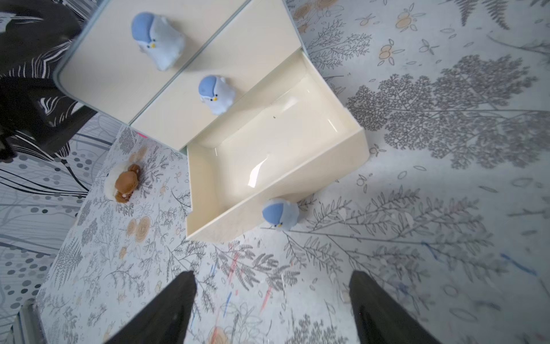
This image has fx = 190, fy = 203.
depth check: the surface at (337, 256) vs the surface at (86, 261), which is farther It's the surface at (86, 261).
Find the depth of the surface at (474, 323). (in cm) No need to be exact. Its depth is about 11 cm.
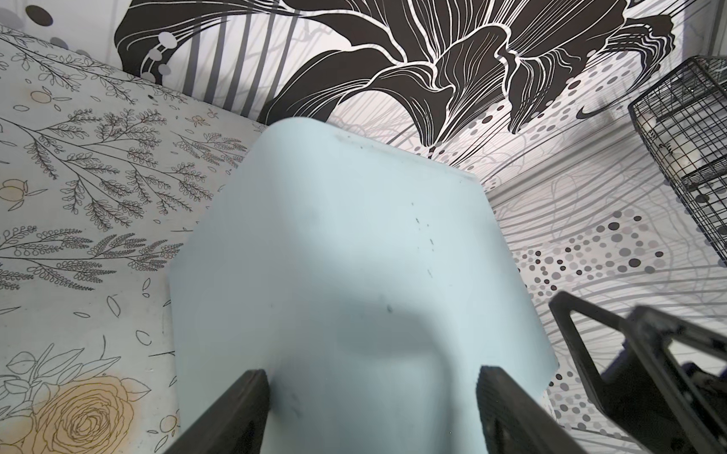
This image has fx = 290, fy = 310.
depth check: the surface at (75, 333) vs the surface at (228, 3), which is farther It's the surface at (228, 3).
Find the depth of the surface at (69, 224). (in cm) No need to be exact. Its depth is about 18 cm.
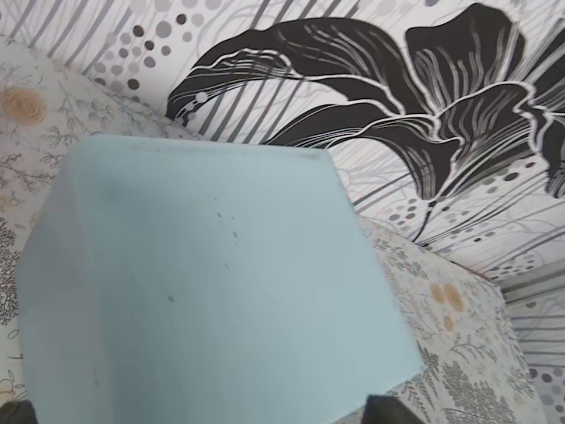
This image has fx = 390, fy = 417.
depth check: the surface at (523, 148) vs the surface at (112, 232), which is farther It's the surface at (523, 148).
Find the depth of the surface at (559, 359). (in cm) No need to be exact. Its depth is about 74 cm.
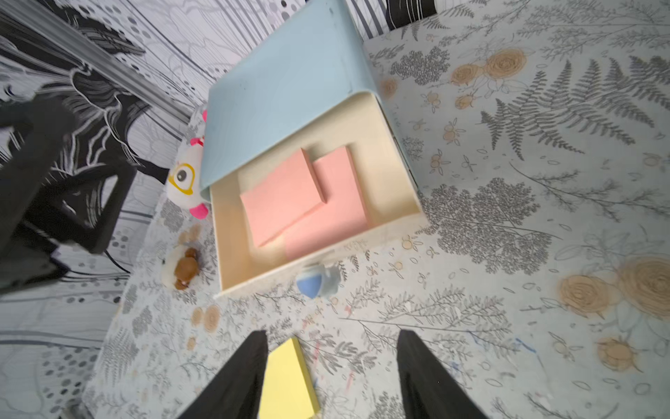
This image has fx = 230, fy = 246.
depth check: the surface at (352, 147) vs the surface at (287, 306), which is farther It's the surface at (287, 306).
Find the depth of the surface at (550, 47). (in cm) No need to be exact. Its depth is about 26 cm.
